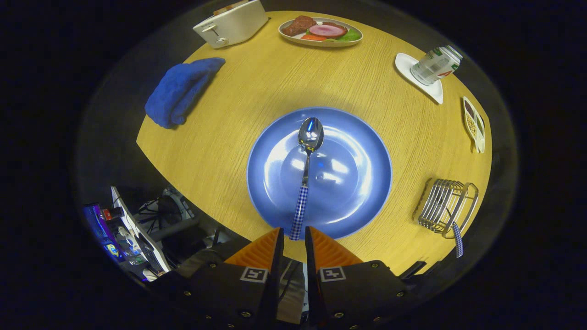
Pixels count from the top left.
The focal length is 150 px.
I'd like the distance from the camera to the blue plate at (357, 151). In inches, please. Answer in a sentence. Seen from the camera, the blue plate at (357, 151) lies at a depth of 8.1 in.
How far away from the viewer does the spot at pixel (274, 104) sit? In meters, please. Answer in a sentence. The camera sees the spot at pixel (274, 104) at a depth of 0.225 m.
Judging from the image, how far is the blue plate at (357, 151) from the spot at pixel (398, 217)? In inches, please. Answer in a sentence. A string stretched from the blue plate at (357, 151) to the spot at pixel (398, 217) would measure 6.1 in.
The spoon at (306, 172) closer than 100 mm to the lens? Nope
